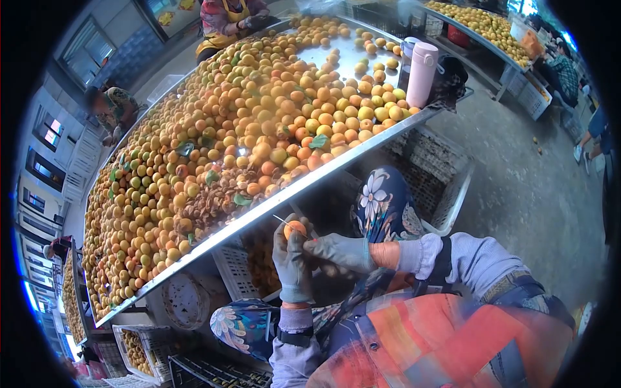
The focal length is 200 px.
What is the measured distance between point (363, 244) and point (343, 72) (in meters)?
0.619

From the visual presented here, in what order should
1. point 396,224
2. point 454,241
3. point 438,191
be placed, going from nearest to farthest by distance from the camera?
1. point 454,241
2. point 396,224
3. point 438,191

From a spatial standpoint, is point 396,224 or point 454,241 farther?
point 396,224

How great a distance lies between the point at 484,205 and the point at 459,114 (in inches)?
24.09

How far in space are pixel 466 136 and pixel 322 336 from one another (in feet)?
3.778

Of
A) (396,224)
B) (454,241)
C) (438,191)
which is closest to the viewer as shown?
(454,241)

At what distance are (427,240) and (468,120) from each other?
114.9 cm

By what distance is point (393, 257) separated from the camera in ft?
0.958

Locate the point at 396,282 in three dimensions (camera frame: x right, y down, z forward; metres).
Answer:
(0.164, 0.169, 0.359)

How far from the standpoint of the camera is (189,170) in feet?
1.782

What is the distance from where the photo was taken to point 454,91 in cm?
42.4

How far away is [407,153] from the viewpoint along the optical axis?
0.844 meters

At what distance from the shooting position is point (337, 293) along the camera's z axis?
88.0 centimetres

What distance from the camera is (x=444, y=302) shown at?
0.198 m

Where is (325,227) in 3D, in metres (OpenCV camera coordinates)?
(0.041, 0.122, 0.896)

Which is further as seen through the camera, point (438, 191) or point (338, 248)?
point (438, 191)

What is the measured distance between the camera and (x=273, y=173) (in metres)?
0.466

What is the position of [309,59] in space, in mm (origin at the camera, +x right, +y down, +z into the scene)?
(-29, -600, 693)

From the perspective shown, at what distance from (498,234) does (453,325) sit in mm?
978

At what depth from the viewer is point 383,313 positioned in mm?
250

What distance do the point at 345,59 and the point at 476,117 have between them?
3.250 feet

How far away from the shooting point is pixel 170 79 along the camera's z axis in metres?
1.247
